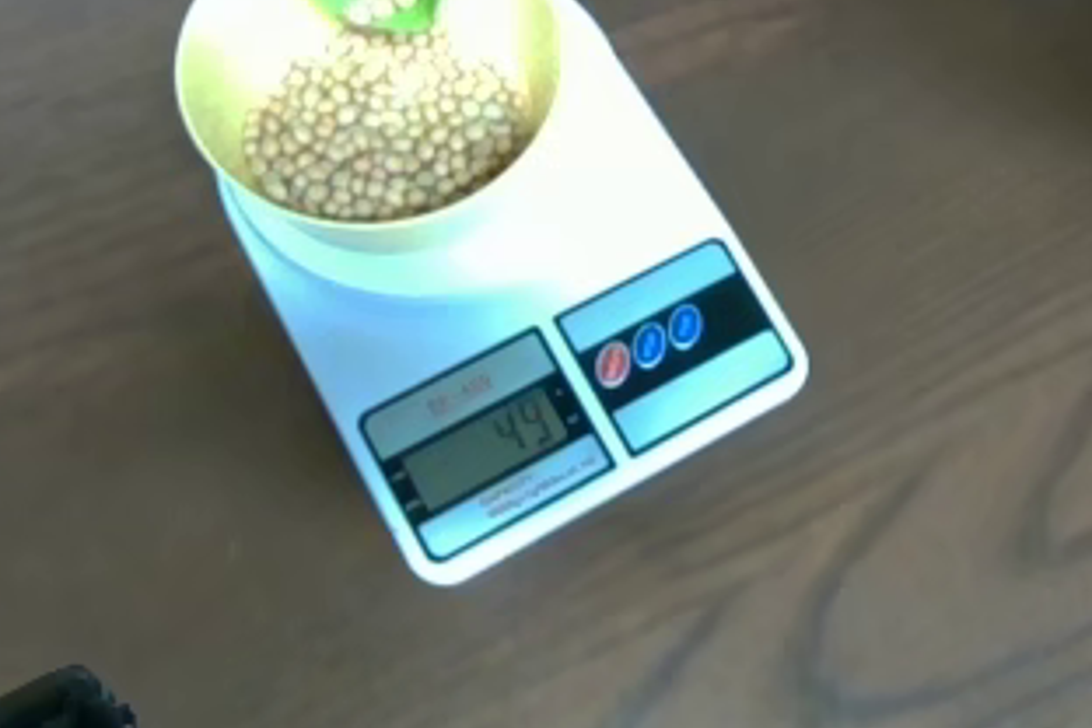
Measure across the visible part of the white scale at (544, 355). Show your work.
Physical size ≈ 14.8 cm
Opposite edges: (323, 394), (697, 180)
Apparent size = √((697 − 323)² + (394 − 180)²) = 431 px
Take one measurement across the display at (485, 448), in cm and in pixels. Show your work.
Physical size ≈ 5.2 cm
Opposite edges: (414, 487), (555, 410)
Apparent size = √((555 − 414)² + (487 − 410)²) = 161 px
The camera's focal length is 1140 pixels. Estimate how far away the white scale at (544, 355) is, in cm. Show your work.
Depth = focal length × physical size ÷ apparent size = 1140 × 14.8 ÷ 431 = 39.1 cm
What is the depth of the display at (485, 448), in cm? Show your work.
Depth = focal length × physical size ÷ apparent size = 1140 × 5.2 ÷ 161 = 36.8 cm
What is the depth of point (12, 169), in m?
0.410
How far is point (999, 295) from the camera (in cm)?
43.0
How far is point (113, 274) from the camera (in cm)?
39.8
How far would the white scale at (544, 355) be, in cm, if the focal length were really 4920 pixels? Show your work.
Depth = focal length × physical size ÷ apparent size = 4920 × 14.8 ÷ 431 = 168.9 cm
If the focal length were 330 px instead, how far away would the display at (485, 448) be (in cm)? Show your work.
Depth = focal length × physical size ÷ apparent size = 330 × 5.2 ÷ 161 = 10.7 cm
